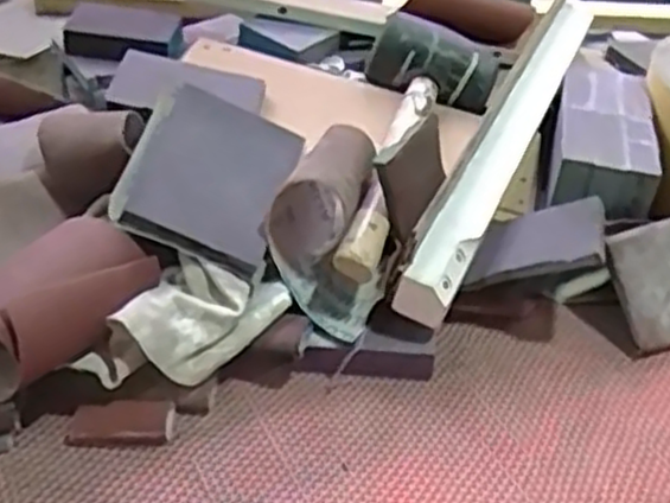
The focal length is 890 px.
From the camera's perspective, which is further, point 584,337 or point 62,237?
point 584,337

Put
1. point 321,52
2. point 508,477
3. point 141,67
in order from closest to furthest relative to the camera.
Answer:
point 508,477
point 141,67
point 321,52

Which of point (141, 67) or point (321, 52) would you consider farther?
point (321, 52)

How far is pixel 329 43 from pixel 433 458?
16.82 inches

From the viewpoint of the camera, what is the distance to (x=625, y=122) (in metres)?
0.718

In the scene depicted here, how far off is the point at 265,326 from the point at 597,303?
0.256 m

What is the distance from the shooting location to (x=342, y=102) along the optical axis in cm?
78.2

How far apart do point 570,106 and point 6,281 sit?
473mm

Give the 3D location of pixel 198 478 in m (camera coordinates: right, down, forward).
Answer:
(-0.082, 0.136, 0.535)

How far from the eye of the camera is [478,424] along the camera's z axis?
588 mm

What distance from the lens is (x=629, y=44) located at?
965mm

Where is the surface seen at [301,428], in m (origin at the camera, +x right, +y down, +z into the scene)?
(-0.021, 0.114, 0.572)

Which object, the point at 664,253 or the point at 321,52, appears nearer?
the point at 664,253

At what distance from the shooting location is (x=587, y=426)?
588mm

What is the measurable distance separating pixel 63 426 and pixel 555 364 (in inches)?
13.16

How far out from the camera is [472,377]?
615 mm

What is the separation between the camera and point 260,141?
0.641 meters

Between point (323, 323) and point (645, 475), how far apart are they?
0.229m

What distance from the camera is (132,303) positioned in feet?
1.839

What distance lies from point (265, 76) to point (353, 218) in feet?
0.689

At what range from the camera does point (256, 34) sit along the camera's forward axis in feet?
2.684

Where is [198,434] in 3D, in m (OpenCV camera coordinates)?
(-0.086, 0.116, 0.563)

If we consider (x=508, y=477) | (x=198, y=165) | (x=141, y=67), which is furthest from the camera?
(x=141, y=67)
